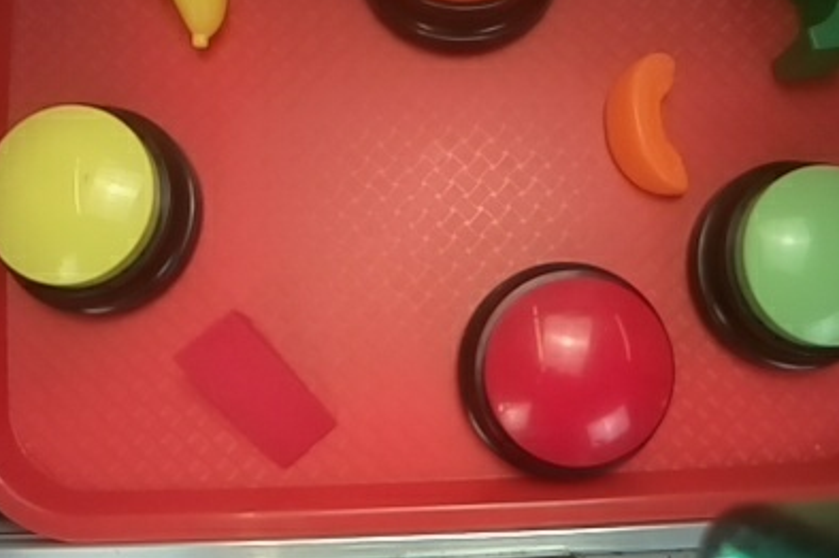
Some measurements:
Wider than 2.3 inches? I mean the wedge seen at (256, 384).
no
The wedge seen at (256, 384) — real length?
2.5 inches
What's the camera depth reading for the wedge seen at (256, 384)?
10.9 inches
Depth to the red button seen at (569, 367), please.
10.4 inches
